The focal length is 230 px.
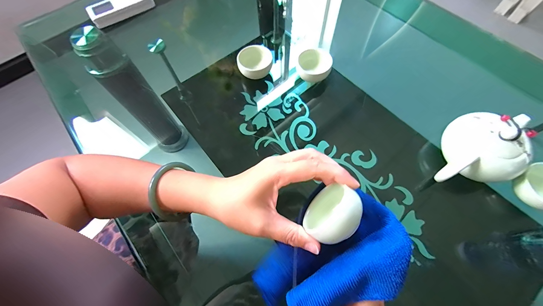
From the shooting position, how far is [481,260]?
451mm

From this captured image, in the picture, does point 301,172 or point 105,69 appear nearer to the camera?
point 301,172

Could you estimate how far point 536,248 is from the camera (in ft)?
1.299

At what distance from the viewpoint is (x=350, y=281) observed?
0.594ft

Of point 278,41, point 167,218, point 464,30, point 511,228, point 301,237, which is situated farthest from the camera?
point 278,41

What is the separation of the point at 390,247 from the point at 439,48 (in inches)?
21.62

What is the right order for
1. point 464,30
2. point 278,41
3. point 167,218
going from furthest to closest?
point 278,41
point 464,30
point 167,218

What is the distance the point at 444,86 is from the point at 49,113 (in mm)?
1541

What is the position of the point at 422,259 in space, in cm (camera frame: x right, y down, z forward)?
(36.7, 25.8, 55.6)

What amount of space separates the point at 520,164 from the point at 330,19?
233.4cm

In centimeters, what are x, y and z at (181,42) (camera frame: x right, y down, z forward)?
(-22.6, -27.6, 57.2)

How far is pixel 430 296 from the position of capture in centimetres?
49.0

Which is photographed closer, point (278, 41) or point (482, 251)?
point (482, 251)

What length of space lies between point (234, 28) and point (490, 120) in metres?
0.556

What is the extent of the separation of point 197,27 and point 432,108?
2.019 ft

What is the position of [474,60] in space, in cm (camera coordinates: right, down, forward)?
(43.8, -19.9, 49.3)

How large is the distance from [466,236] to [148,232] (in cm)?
63.6

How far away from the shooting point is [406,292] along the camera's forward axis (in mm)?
541

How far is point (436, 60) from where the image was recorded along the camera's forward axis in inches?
21.15

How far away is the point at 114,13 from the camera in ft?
1.486

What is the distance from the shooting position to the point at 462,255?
1.592 feet

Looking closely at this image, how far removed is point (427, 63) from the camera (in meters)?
0.546

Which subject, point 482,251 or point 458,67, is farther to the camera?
point 458,67
